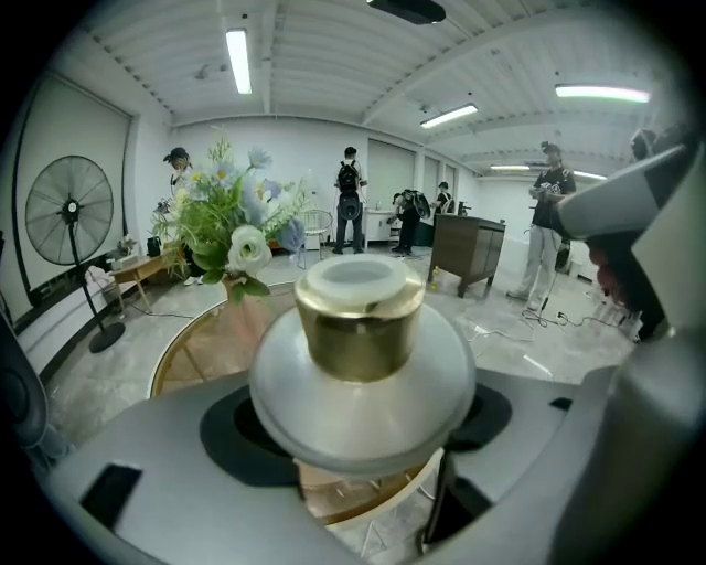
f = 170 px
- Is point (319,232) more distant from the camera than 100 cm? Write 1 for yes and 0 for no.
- 1
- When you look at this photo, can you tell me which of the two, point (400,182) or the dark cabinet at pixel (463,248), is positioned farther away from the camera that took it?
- Point (400,182)
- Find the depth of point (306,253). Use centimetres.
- Roughly 281.9 cm
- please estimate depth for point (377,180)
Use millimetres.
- Roughly 3524 mm
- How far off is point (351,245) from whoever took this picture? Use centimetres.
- Roughly 349.5 cm
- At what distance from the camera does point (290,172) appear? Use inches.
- Roughly 105.2 in
